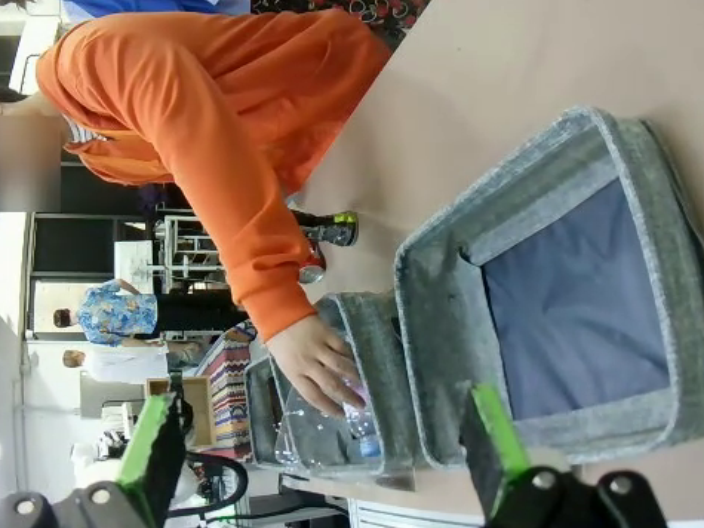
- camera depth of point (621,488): 3.9 inches
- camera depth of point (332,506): 92.2 inches
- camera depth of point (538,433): 17.7 inches
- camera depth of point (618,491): 3.9 inches
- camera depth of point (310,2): 63.8 inches
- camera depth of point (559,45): 16.8 inches
